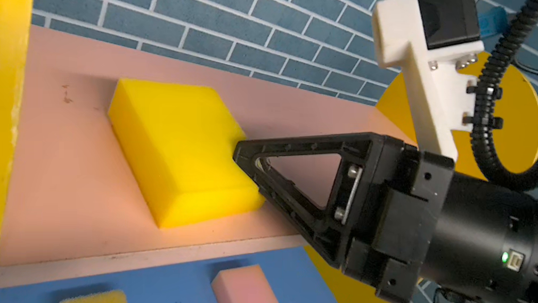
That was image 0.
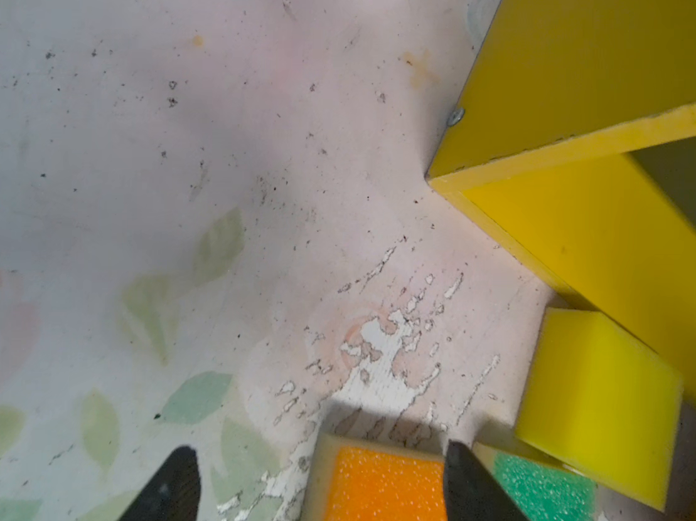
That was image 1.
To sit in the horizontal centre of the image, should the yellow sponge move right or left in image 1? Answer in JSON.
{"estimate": "left"}
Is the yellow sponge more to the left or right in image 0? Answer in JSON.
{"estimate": "left"}
